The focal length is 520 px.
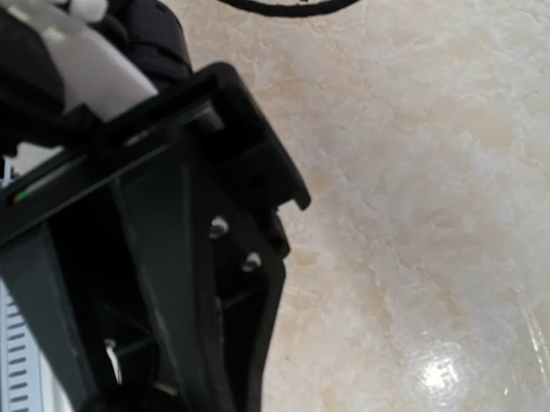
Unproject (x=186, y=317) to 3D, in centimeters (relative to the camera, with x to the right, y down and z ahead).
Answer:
(-2.0, 2.5, 11.6)

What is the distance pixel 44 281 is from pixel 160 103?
5.9 cm

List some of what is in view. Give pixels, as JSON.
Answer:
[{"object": "black cable", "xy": [289, 10]}]

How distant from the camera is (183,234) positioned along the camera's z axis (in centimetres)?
12.2

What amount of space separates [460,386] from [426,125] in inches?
8.92

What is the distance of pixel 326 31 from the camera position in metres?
0.533

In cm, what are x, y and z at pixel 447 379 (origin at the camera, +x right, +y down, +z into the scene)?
(12.3, 12.3, 35.4)

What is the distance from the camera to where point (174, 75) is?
192 millimetres

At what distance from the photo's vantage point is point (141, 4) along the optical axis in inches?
8.67

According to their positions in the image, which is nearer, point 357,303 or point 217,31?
point 357,303

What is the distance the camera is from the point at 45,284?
129 mm

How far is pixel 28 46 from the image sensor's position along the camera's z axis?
10.4 centimetres

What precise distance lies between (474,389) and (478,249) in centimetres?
10.9

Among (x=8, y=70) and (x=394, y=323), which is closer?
(x=8, y=70)

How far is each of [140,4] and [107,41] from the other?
93 millimetres

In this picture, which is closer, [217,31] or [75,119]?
[75,119]

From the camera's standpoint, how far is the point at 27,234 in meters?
0.137

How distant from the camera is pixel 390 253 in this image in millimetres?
406
